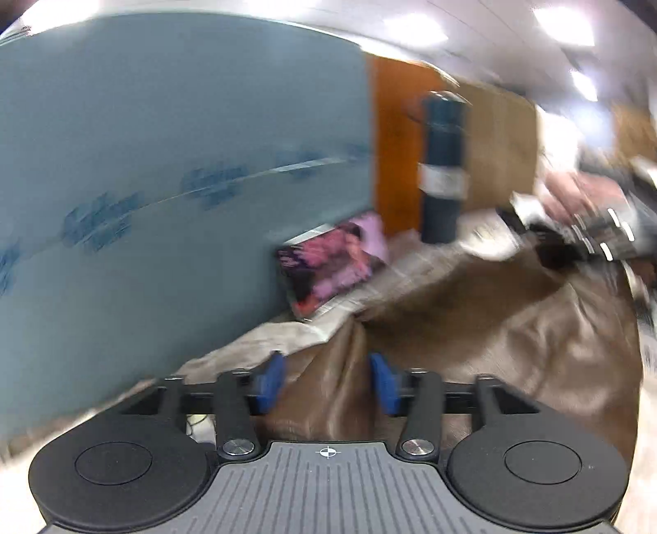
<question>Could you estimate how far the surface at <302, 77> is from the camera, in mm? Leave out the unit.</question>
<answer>222</answer>
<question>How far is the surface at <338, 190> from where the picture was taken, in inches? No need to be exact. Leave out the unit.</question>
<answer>12</answer>
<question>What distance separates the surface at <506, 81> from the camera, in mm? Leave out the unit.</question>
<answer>4179</answer>
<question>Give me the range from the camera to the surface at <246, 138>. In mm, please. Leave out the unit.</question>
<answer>205</answer>
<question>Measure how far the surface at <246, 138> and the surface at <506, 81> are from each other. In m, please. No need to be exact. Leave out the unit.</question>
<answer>6.48</answer>
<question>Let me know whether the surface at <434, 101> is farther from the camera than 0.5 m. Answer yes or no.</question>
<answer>No.</answer>
